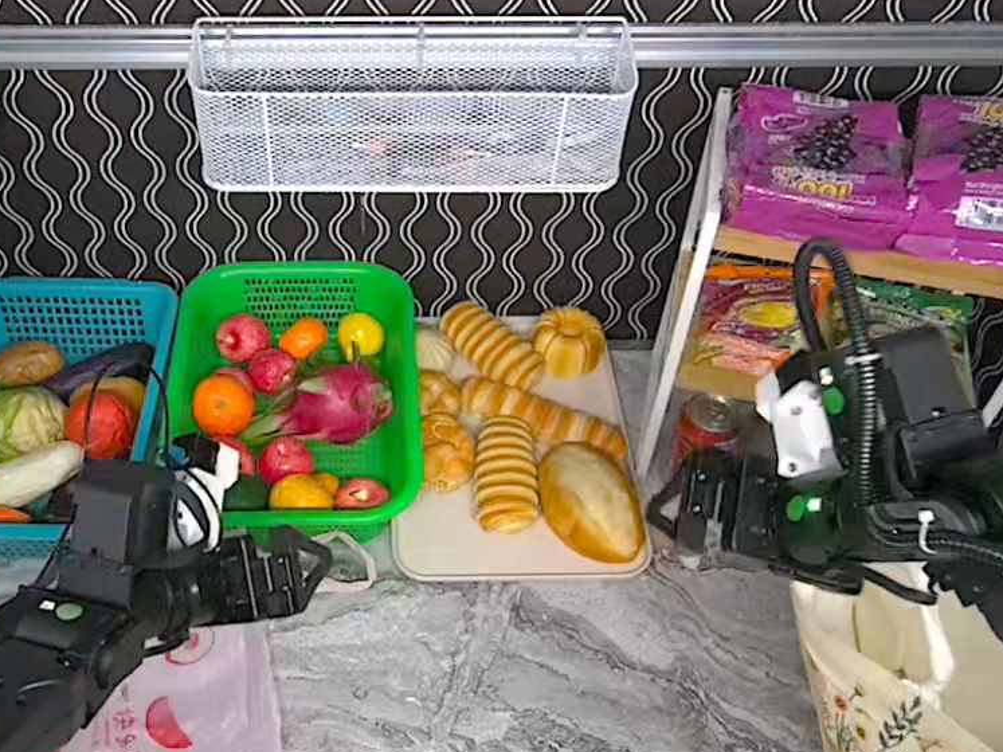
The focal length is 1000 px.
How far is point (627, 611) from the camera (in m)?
1.00
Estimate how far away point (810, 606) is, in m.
0.77
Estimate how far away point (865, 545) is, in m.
0.56
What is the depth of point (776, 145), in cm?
85.5
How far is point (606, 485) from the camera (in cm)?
102.5
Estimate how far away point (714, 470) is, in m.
0.64
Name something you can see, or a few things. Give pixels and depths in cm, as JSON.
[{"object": "red apple", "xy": [243, 339], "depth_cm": 117.4}, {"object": "yellow lemon", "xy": [356, 335], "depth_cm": 117.6}, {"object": "white radish", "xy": [47, 469], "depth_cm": 102.7}, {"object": "striped long bread back", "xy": [490, 343], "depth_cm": 117.6}, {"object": "white steamed bun", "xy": [435, 344], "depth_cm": 117.9}, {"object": "purple eggplant", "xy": [133, 359], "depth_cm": 116.0}]
